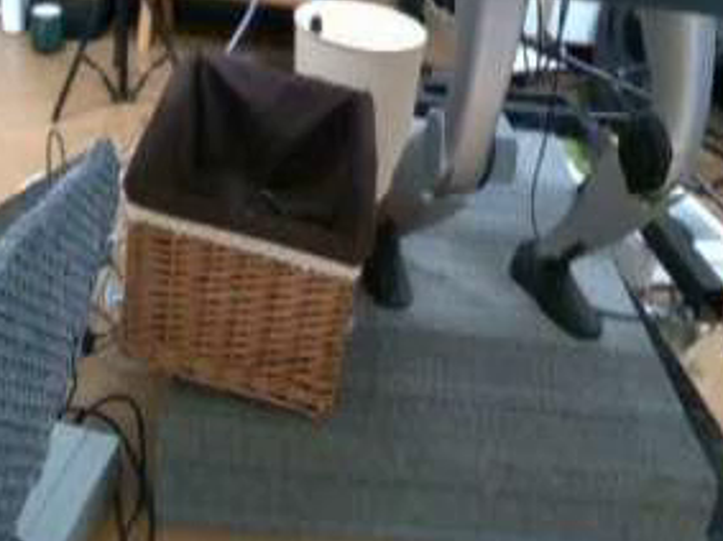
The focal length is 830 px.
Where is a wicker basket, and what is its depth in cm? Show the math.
Location: (231, 312)
Endpoints: (126, 281), (344, 345)
Apparent span = √((344 - 126)² + (345 - 281)²) = 227 px
Real span ≈ 28.8 cm
Distance = focal length · real span / apparent span = 830 · 28.8 / 227 = 105.3 cm
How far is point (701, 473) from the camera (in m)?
1.12
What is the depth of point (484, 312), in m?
1.37
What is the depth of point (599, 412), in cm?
120.2
